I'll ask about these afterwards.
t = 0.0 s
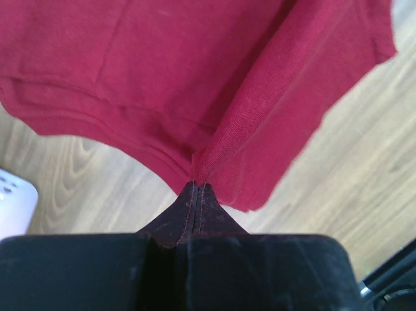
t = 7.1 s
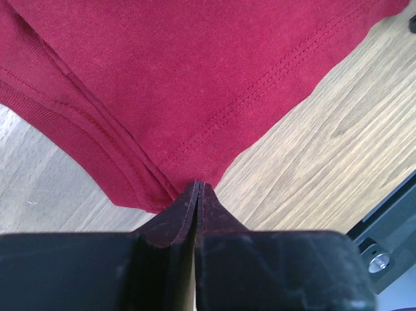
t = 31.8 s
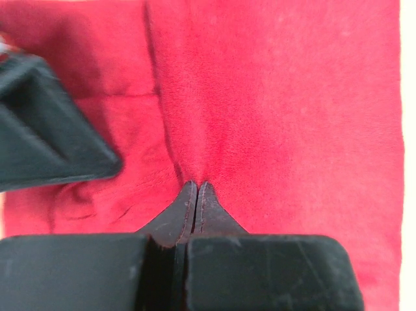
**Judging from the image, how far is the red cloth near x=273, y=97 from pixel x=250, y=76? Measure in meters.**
0.020 m

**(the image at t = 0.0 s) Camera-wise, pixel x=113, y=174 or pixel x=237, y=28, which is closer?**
pixel x=237, y=28

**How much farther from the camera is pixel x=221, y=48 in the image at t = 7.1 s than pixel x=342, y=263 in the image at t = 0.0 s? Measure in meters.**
0.101 m

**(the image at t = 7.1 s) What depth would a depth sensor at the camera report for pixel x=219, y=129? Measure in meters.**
0.148 m

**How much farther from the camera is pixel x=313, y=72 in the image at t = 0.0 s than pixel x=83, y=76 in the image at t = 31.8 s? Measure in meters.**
0.051 m

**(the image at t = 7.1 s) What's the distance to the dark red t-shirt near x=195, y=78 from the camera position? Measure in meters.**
0.137 m

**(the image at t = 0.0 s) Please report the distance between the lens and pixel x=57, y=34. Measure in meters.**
0.188 m

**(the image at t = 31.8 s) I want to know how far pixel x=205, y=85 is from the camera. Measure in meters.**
0.160 m

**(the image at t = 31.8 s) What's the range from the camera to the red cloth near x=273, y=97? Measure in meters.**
0.165 m

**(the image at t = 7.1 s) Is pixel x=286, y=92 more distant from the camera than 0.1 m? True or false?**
true

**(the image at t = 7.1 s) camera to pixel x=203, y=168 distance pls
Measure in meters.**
0.153 m

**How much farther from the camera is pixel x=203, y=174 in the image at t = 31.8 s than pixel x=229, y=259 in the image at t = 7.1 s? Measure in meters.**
0.129 m

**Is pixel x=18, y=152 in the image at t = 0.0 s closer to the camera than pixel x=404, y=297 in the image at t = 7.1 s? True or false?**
true

